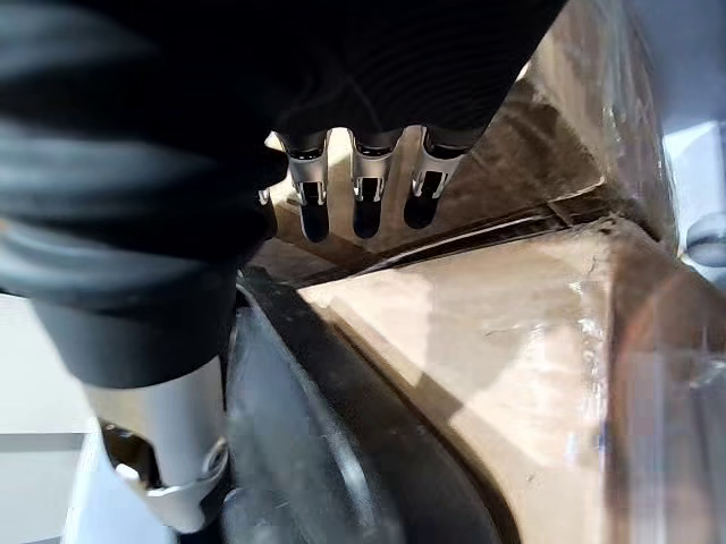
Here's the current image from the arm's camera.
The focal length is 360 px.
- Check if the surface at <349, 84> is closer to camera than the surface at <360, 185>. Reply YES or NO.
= YES
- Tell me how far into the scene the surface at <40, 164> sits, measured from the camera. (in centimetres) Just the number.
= 4.4
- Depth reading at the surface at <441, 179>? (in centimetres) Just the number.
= 12.8
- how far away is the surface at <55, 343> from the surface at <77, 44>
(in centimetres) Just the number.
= 4.6
